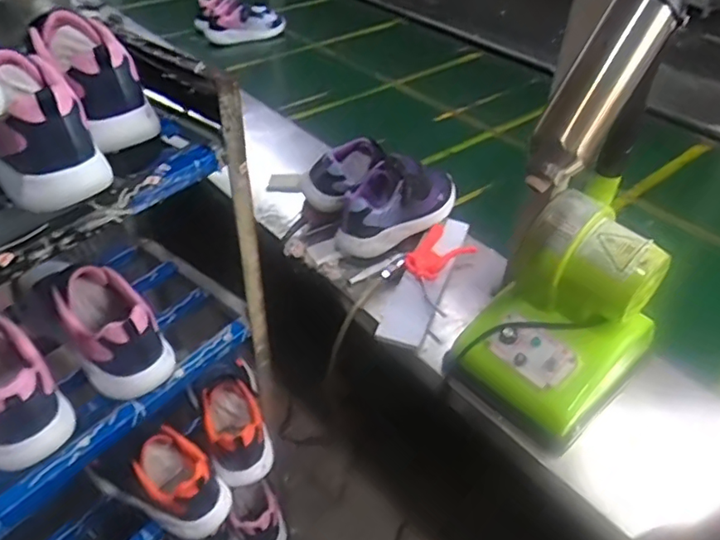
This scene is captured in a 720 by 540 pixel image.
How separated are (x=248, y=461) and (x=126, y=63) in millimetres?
531

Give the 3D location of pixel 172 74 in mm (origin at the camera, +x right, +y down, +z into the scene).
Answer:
(-181, -189, 561)

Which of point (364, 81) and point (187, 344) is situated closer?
point (187, 344)

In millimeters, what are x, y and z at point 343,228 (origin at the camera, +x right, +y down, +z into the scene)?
(-26, -65, 904)

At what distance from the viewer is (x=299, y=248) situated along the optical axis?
0.962m

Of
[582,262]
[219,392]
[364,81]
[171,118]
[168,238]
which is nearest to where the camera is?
[171,118]

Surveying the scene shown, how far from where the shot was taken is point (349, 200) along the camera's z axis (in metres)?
0.897

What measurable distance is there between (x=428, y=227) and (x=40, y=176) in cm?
63.3

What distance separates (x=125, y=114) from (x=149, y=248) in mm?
322

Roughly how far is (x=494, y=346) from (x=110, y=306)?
1.512 ft

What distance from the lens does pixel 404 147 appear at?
139.4cm

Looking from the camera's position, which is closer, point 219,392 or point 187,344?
point 219,392

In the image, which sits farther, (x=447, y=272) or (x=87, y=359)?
(x=447, y=272)

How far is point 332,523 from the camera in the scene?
128.2 centimetres

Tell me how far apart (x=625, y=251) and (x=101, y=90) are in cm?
57.1

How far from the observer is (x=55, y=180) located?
0.451 m

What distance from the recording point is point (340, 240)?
3.066 feet

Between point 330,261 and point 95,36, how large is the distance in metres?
0.496

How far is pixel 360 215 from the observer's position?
2.876ft

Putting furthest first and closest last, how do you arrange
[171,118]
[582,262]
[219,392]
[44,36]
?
[219,392] > [582,262] > [171,118] > [44,36]

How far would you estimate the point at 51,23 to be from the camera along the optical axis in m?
0.510

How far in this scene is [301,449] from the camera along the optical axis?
146.0 centimetres

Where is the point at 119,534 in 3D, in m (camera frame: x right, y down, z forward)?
(-0.398, 0.439, 0.959)
